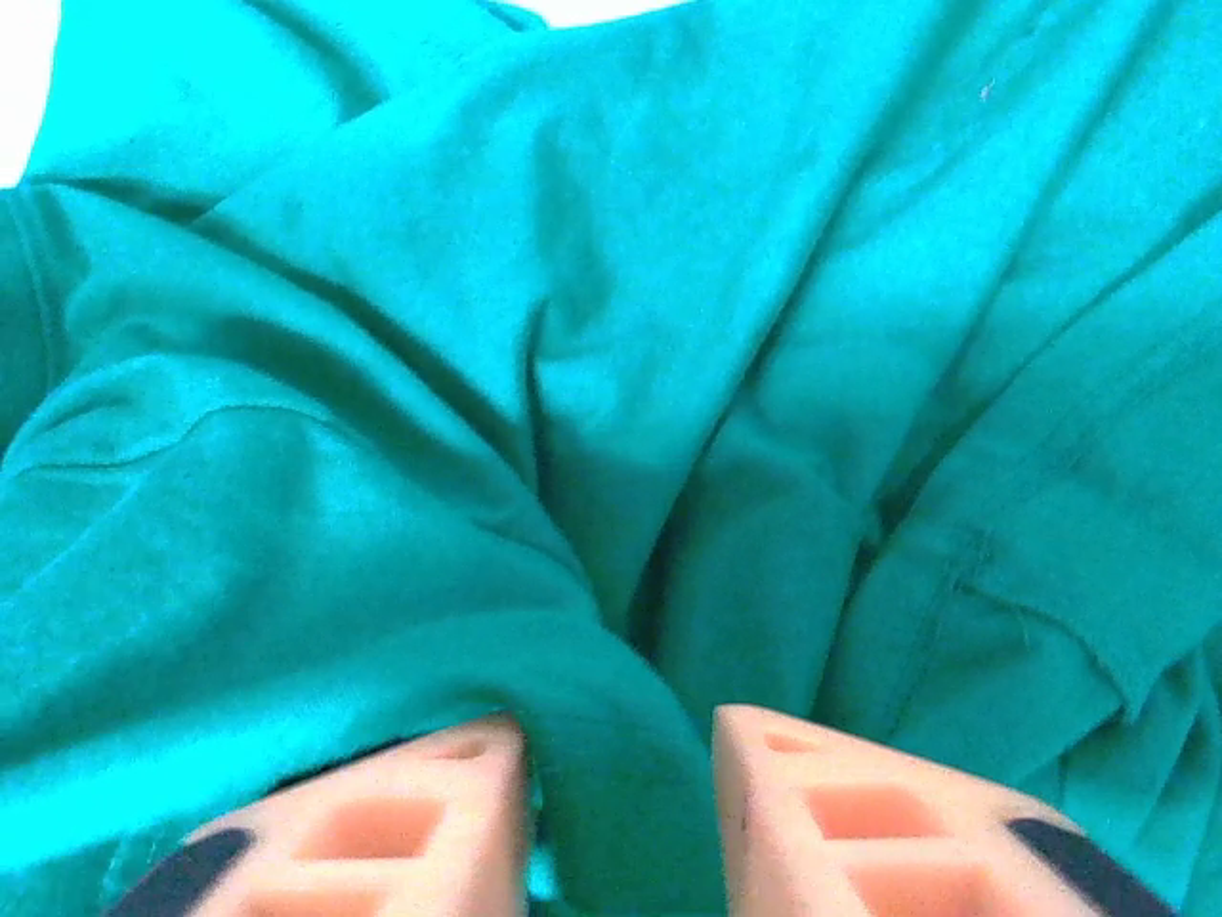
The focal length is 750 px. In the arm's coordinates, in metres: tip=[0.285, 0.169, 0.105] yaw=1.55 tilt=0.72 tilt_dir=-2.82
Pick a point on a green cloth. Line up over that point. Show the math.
Green cloth: pixel (604, 383)
Where the gripper would land: (626, 742)
Gap right in the image ≈ -0.021 m
Gap up in the image ≈ 0.071 m
Image right, in the arm's axes = (cos(yaw), sin(yaw)) = (cos(1.55), sin(1.55)) = (0.021, 1.000)
Image up, in the arm's axes = (-sin(yaw), cos(yaw)) = (-1.000, 0.021)
Move = gap right × image right + gap up × image up = -0.021 × (0.021, 1.000) + 0.071 × (-1.000, 0.021) = (-0.071, -0.020) m
Target = tip + move = (0.285, 0.169) + (-0.071, -0.020) = (0.214, 0.149) m
Distance to move = √((-0.071)² + (-0.020)²) = 0.074 m
Lined up to begin with (within 0.02 m)? 0.074 ≥ 0.02, so no
